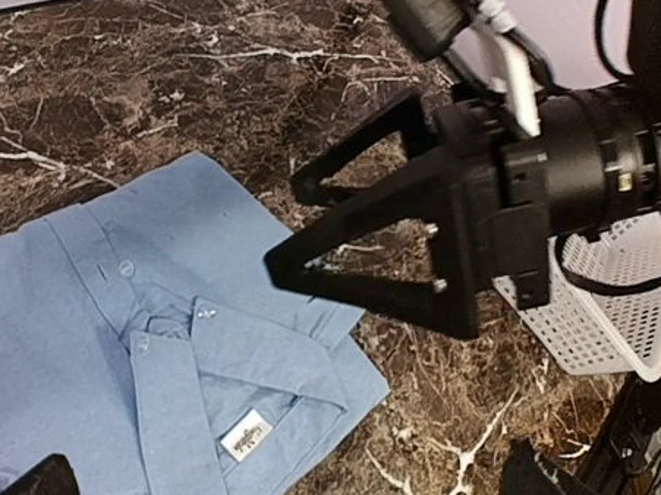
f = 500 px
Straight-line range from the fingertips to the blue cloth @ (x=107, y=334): 23.7 cm.
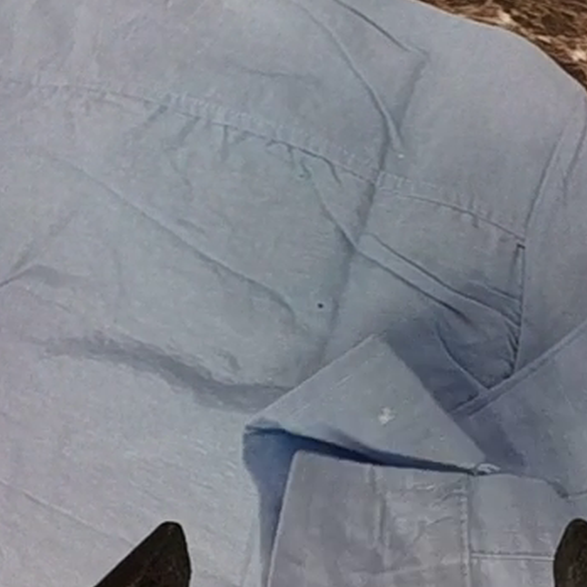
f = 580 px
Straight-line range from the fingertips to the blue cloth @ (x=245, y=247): 16.5 cm.
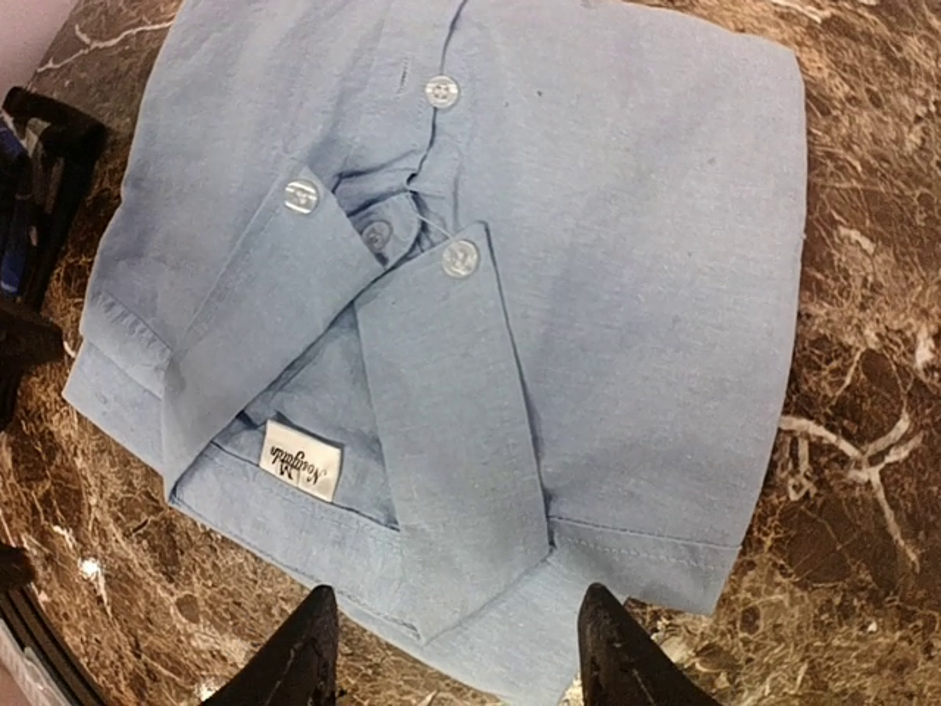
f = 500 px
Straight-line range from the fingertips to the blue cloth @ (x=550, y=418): 6.6 cm.
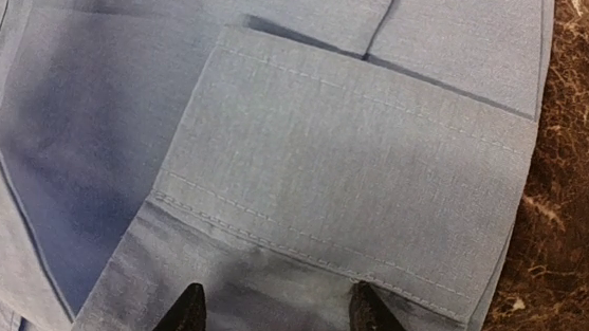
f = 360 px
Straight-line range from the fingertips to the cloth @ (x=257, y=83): 6.3 cm.
